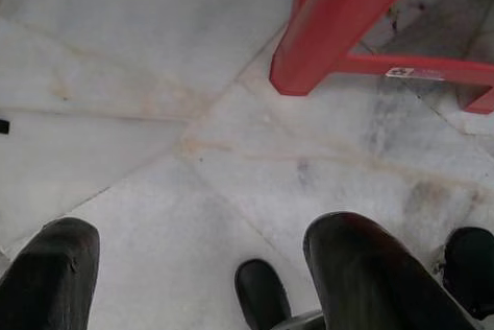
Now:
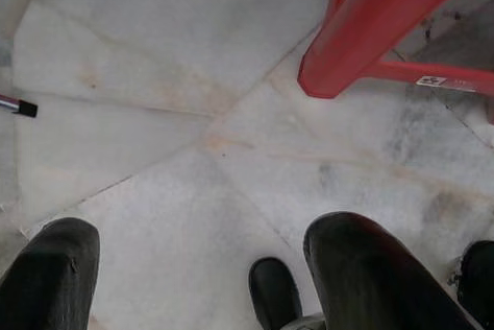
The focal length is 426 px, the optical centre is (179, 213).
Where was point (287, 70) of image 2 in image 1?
[258, 70]
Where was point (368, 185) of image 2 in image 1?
[347, 180]
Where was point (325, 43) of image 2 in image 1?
[293, 41]
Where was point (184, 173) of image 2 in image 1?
[163, 180]
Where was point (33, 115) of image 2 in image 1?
[6, 131]
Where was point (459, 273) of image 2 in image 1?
[443, 261]
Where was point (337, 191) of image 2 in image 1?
[317, 188]
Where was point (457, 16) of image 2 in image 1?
[421, 6]
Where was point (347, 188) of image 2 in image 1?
[327, 184]
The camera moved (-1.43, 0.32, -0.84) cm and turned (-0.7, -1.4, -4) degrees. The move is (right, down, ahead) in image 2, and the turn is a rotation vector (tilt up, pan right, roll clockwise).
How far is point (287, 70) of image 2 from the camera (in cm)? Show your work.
In image 1: (258, 70)
Lens distortion: small
Corrected for the turn = (258, 70) rotated by (0.7, 1.4, 4) degrees = (279, 70)
Disparity in x = 279 - 287 = -8 px, too small to triangulate
Estimated depth ≈ 66.4 cm
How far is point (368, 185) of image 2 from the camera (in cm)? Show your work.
In image 1: (347, 180)
Lens distortion: small
Corrected for the turn = (347, 180) rotated by (0.7, 1.4, 4) degrees = (361, 187)
Disparity in x = 361 - 368 = -7 px, too small to triangulate
Estimated depth ≈ 65.6 cm
